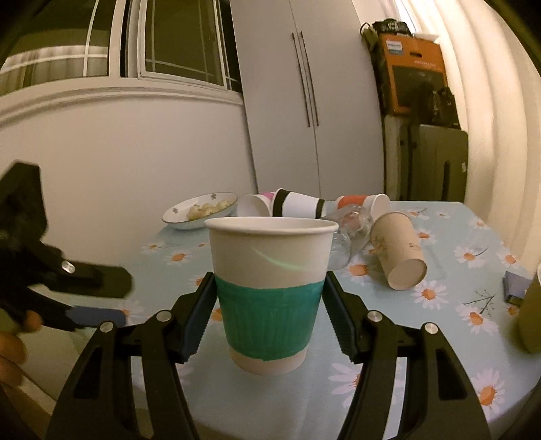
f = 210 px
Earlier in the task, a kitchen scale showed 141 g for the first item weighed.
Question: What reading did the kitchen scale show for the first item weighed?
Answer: The scale showed 141 g.

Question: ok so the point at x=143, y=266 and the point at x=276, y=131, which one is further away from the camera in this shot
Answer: the point at x=276, y=131

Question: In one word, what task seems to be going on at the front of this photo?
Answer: Grasping

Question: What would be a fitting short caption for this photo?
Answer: Gripper holding a white and teal cup

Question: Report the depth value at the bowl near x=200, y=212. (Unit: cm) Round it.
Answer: 48 centimetres

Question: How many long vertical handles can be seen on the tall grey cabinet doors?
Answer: There are two long vertical handles.

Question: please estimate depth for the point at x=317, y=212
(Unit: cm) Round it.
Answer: 35 centimetres

